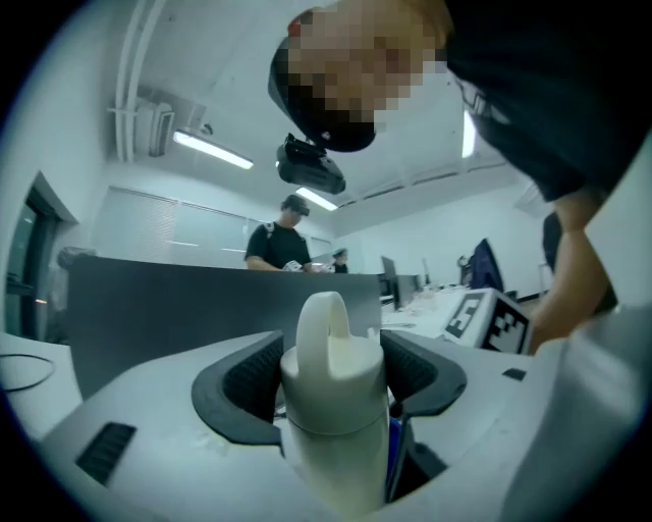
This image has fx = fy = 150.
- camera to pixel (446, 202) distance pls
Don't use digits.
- Two hundred ninety-seven centimetres
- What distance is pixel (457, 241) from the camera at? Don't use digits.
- Two hundred seventy-nine centimetres
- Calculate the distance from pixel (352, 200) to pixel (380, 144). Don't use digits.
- Two hundred seven centimetres
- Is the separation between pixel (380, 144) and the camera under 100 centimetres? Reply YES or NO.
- NO
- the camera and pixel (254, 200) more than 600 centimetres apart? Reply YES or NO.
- NO
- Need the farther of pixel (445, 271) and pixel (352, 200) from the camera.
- Pixel (352, 200)
